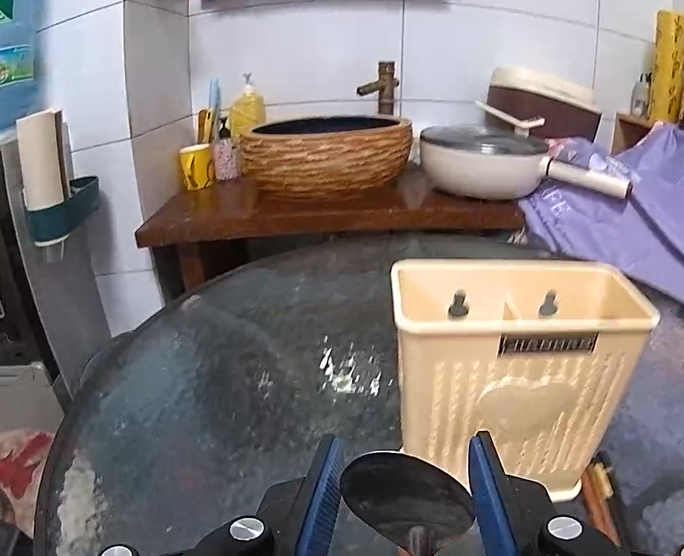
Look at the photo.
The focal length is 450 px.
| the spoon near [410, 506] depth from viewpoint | 11.9 cm. |
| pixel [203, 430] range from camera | 35.8 cm. |
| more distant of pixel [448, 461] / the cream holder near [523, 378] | Pixel [448, 461]. |
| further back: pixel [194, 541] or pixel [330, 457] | Pixel [194, 541]. |
